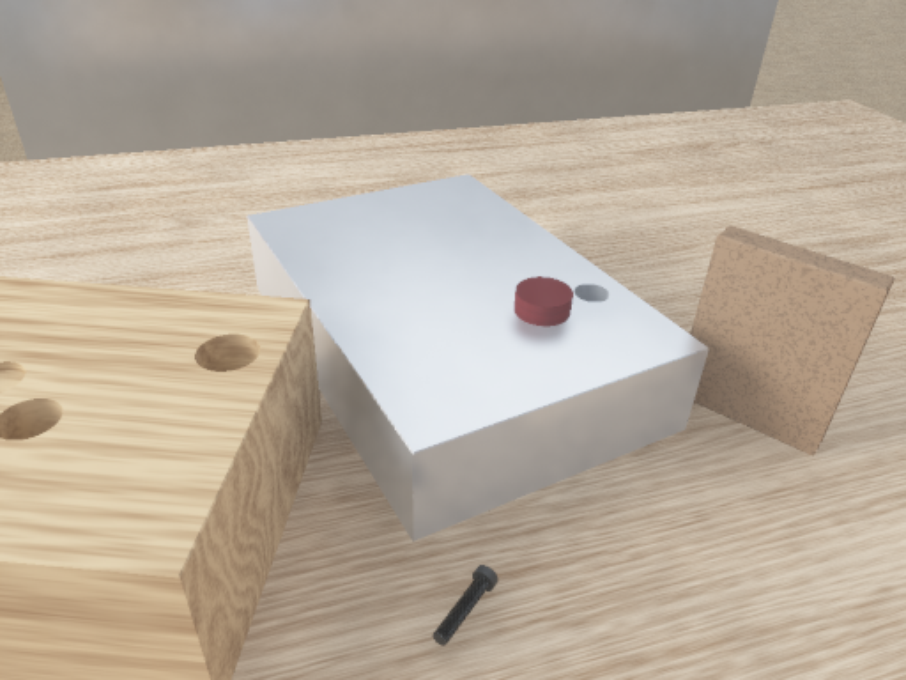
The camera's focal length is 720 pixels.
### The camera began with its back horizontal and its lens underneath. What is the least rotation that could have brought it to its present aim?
55°.

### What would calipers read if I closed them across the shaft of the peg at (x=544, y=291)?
2.7 cm.

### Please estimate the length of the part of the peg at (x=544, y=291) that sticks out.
1.1 cm.

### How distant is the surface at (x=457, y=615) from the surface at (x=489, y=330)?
12.5 cm.

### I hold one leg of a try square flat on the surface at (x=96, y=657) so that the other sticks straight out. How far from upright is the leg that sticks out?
90°.

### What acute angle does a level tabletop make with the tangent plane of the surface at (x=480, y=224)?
0°.

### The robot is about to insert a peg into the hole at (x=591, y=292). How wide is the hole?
1.7 cm.

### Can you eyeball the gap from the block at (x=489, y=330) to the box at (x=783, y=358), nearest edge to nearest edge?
1.4 cm.

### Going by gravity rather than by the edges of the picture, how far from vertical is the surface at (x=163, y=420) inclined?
90°.

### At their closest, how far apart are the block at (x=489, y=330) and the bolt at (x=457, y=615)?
2.6 cm.

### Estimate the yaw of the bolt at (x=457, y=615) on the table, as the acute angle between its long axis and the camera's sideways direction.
57°.

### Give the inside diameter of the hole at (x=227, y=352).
2.4 cm.

